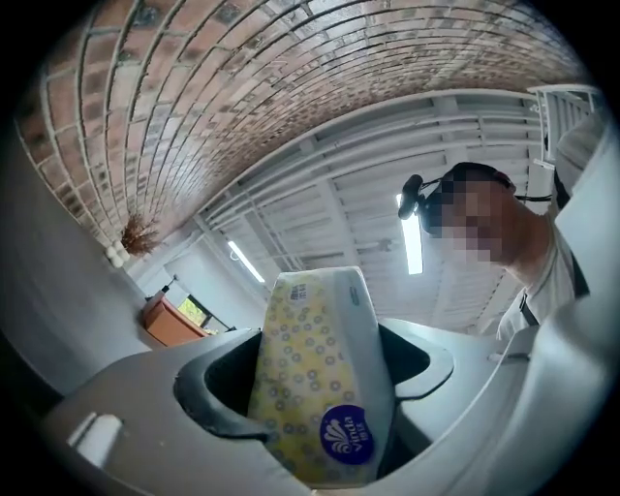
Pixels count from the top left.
Q: How far apart, point to point, are the surface at (342, 257) and the surface at (361, 236) (feet)?
A: around 1.6 feet
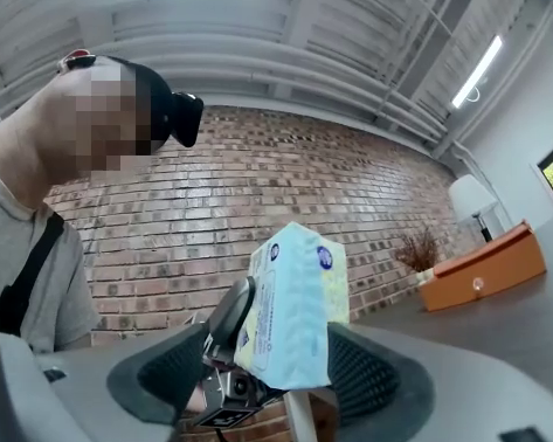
Q: How far apart, point to point, are the surface at (302, 109) and the surface at (201, 81) (feet)?
A: around 2.9 feet
